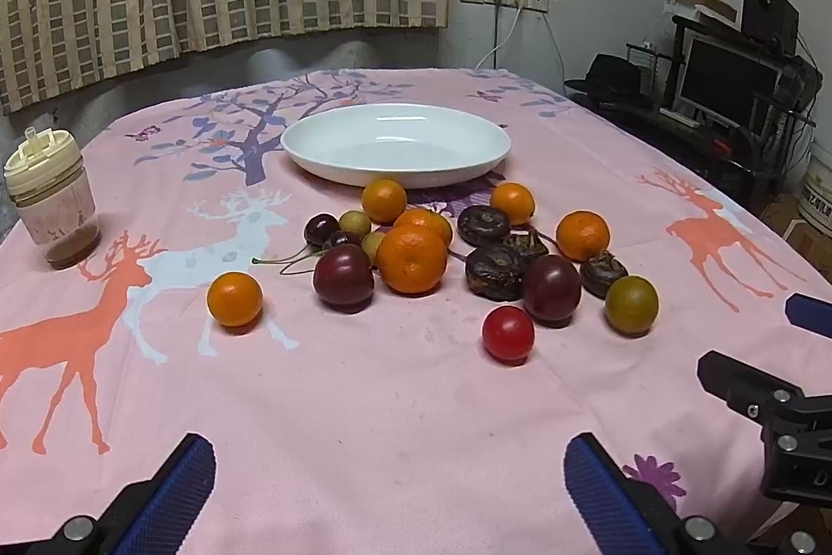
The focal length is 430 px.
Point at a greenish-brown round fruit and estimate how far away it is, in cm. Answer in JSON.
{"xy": [632, 299], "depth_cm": 24.1}
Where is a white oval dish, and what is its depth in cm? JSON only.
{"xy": [415, 145], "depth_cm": 49.3}
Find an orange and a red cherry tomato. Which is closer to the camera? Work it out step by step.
Orange: at (412, 259), depth ≈ 26.6 cm
Red cherry tomato: at (508, 328), depth ≈ 23.1 cm
Comparison: 23.1 < 26.6
Answer: red cherry tomato
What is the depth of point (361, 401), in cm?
22.1
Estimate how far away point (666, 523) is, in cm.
6.5
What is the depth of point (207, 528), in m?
0.157
